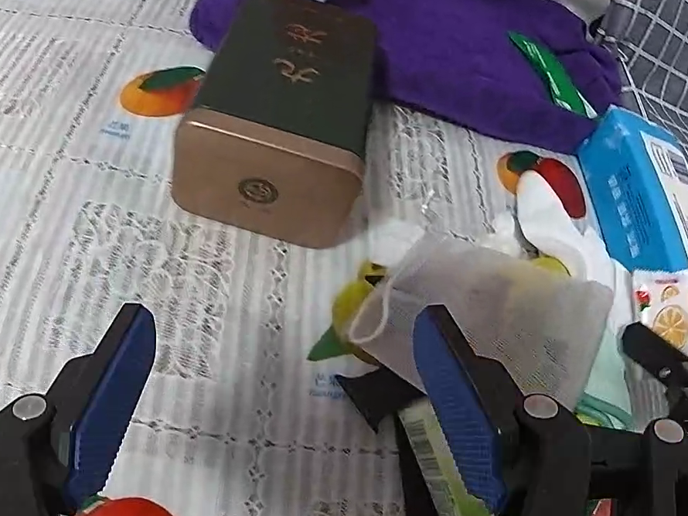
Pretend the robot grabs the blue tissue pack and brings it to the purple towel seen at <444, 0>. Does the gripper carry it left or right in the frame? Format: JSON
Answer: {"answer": "left"}
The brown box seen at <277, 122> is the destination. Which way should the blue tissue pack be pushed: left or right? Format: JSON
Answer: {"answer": "left"}
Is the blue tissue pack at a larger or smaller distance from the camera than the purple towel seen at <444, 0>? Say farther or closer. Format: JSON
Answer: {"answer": "closer"}
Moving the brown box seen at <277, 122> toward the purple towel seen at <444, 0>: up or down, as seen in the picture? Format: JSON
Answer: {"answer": "up"}
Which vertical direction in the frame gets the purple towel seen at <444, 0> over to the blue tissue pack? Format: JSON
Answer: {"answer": "down"}
